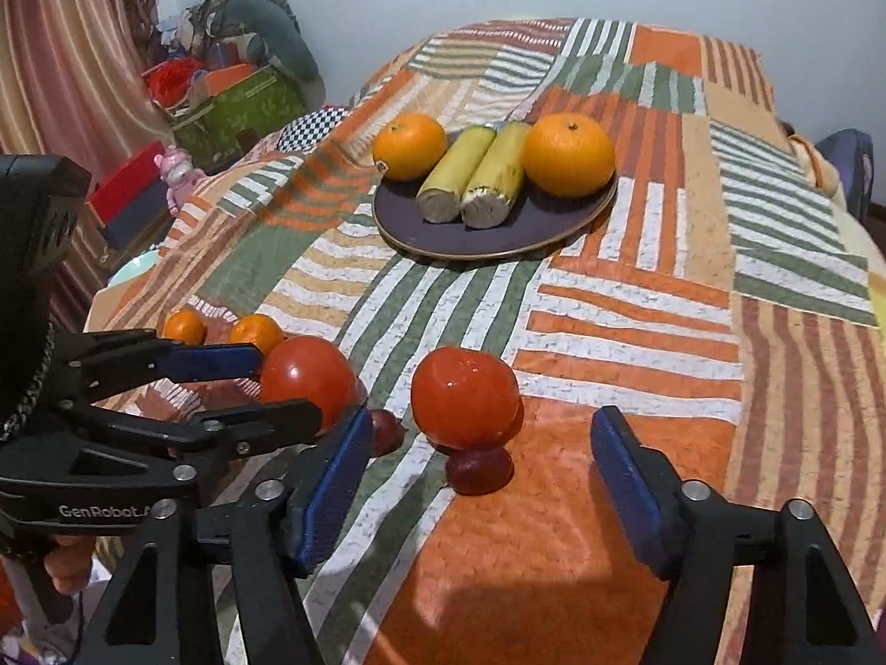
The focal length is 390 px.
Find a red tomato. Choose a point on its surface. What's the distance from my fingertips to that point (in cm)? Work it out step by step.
Where the fingertips would meet: at (482, 424), depth ≈ 12.9 cm
Red tomato: at (464, 395), depth ≈ 14.9 cm
Ahead = object depth - fingertip depth = 14.9 - 12.9 = 2.0 cm
Right of the fingertips ≈ -0.7 cm
Down from the fingertips ≈ -0.6 cm
Distance = √(ahead² + right² + down²) = √(2.0² + (-0.7)² + (-0.6)²) = 2.2 cm
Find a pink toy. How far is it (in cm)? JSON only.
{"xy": [177, 171], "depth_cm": 70.2}
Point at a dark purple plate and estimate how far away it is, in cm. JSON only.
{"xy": [541, 219], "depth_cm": 27.0}
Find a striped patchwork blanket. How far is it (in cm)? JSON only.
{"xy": [727, 307], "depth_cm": 19.9}
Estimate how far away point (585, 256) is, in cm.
22.7
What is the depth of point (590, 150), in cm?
23.6
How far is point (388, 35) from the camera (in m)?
1.171
